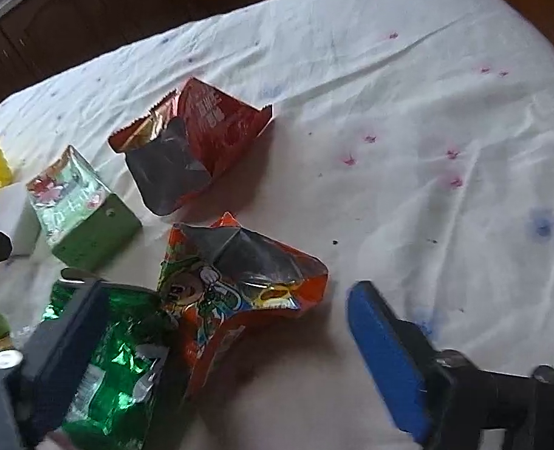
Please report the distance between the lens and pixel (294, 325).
Roughly 0.150 meters.

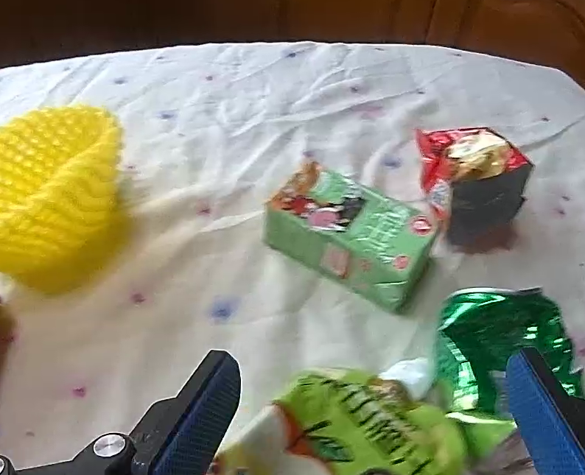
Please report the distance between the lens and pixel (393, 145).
Roughly 0.320 meters.

